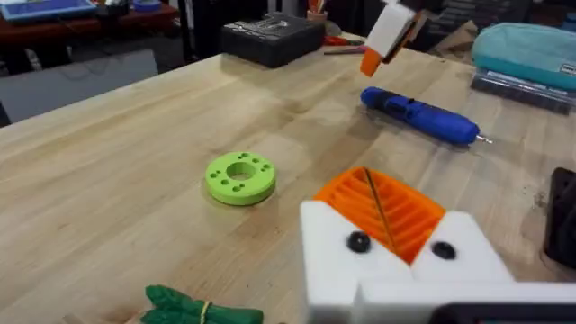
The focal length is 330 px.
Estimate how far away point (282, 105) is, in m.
0.608
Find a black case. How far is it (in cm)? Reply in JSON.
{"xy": [271, 40], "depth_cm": 71.4}
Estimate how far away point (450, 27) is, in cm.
160.4
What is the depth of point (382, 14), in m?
0.442
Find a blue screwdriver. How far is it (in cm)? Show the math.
Location: (441, 122)
Edge pixels: (361, 97), (492, 141)
Size in the image = sqrt((492 - 361)^2 + (141 - 97)^2) = 138 px
Actual size ≈ 23.3 cm
Depth = focal length * actual size / size in the image = 330 * 23.3 / 138 = 55.7 cm
